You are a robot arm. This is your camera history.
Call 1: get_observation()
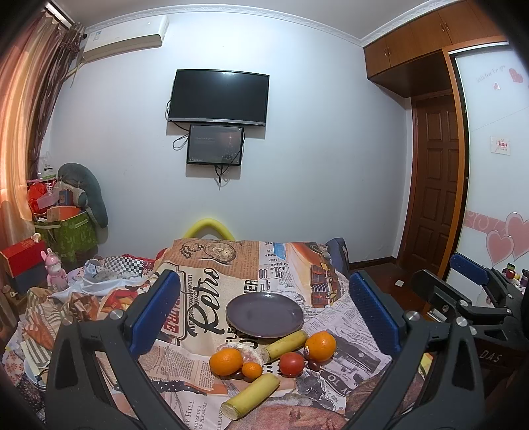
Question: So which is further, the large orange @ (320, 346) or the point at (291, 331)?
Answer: The point at (291, 331).

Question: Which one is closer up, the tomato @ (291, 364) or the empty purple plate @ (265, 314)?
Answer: The tomato.

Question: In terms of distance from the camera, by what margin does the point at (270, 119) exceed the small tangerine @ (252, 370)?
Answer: 120.5 cm.

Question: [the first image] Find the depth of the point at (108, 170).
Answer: 123.2 cm.

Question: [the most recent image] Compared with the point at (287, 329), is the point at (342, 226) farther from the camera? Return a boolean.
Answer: True

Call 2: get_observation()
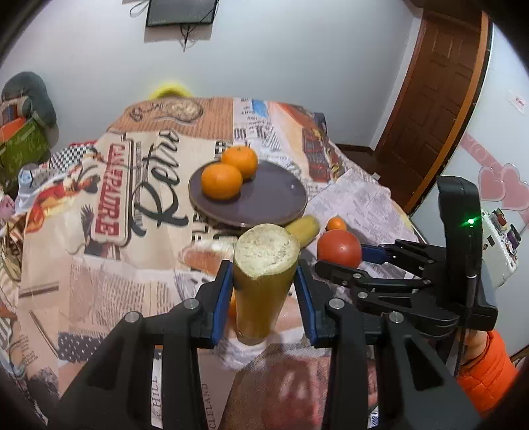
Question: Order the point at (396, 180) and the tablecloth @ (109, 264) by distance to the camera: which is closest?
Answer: The tablecloth @ (109, 264).

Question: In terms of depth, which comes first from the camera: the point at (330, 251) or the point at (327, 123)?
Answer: The point at (330, 251).

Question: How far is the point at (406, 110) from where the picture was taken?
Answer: 152.2 cm.

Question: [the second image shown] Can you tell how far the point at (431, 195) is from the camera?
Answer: 103.5 cm.

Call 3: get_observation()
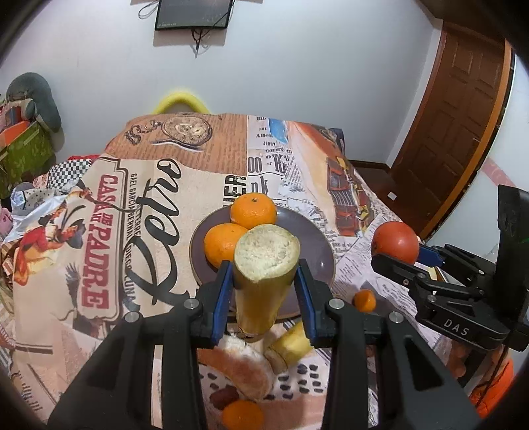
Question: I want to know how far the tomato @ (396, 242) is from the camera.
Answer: 14.3 cm.

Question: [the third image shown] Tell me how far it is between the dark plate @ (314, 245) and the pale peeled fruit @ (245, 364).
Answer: 19.3 cm.

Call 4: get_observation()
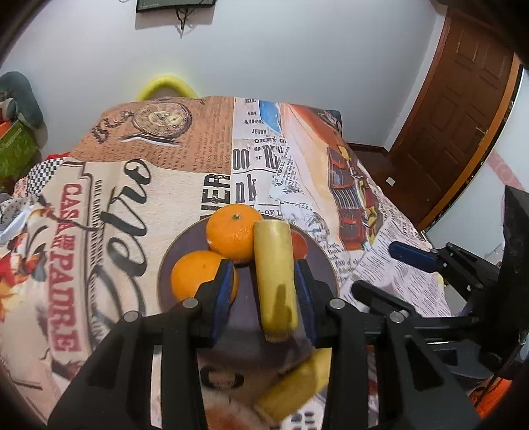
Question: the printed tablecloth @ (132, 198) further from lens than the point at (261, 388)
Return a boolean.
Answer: True

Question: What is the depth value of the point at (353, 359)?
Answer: 4.8 cm.

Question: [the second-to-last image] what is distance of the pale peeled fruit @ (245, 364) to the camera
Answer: 15.6 cm.

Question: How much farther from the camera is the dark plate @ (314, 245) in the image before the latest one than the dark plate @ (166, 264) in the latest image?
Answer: 10.3 cm.

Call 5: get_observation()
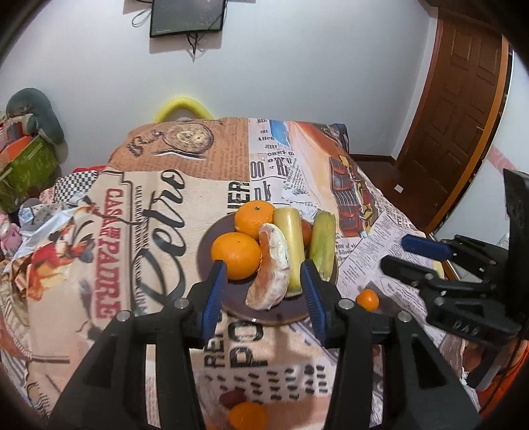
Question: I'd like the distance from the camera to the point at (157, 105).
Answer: 97.3 cm.

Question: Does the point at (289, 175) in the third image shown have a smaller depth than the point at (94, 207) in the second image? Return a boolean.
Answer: False

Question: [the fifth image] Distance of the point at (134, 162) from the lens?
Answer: 36.9 cm.

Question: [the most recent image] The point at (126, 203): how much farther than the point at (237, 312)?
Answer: 11.0 cm.

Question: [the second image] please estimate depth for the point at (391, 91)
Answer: 158.3 cm.

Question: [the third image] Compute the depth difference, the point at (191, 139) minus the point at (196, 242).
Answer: 17.8 cm.

